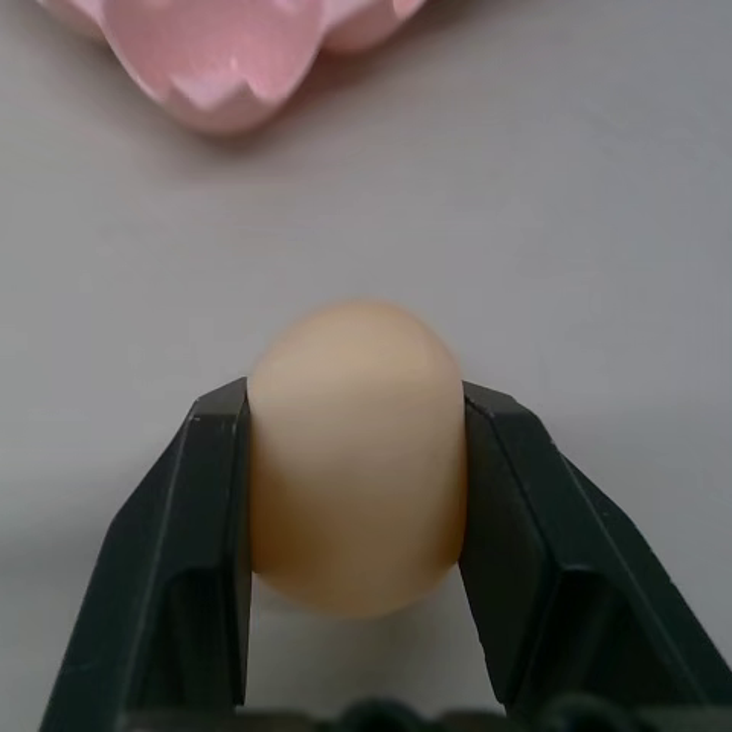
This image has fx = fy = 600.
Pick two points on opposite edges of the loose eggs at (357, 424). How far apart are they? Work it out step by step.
Physical size ≈ 4.5 cm
Opposite edges: (355, 302), (361, 616)
Apparent size = √((361 − 355)² + (616 − 302)²) = 314 px
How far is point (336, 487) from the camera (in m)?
0.079
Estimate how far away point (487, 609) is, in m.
0.074
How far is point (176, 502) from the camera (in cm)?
6.7
